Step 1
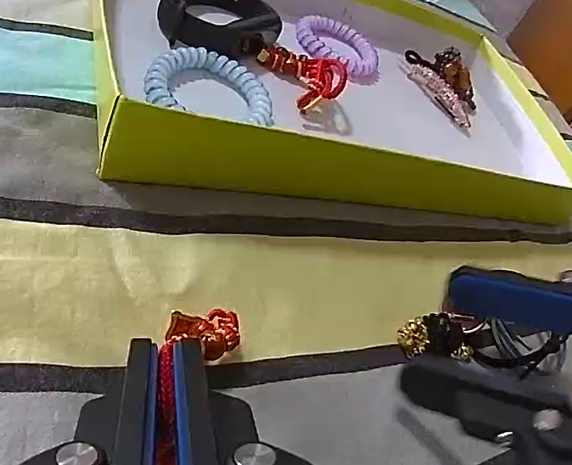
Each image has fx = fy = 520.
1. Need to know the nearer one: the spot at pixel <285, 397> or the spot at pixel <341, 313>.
spot at pixel <285, 397>
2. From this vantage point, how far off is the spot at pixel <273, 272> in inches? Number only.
6.8
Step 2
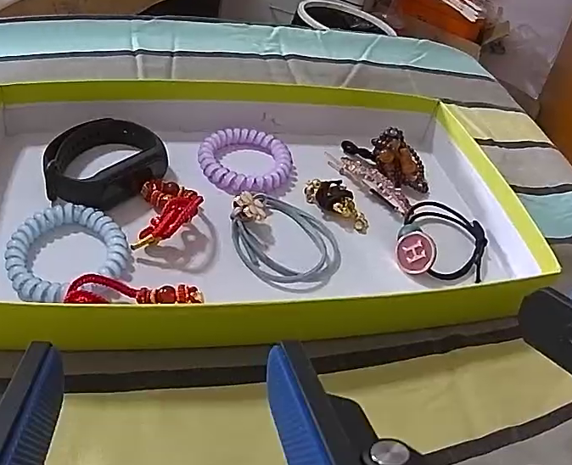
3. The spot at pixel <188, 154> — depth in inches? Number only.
11.1
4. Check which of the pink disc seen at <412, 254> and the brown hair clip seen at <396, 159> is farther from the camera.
brown hair clip
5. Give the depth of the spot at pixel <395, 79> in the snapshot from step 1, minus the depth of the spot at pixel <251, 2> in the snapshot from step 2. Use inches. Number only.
-40.0
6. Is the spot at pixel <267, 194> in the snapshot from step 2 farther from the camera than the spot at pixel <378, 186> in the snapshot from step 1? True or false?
true
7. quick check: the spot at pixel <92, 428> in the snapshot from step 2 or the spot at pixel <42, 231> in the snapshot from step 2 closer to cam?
spot at pixel <92, 428> in the snapshot from step 2
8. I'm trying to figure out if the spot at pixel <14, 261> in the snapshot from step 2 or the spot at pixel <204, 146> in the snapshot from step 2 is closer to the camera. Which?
spot at pixel <14, 261> in the snapshot from step 2
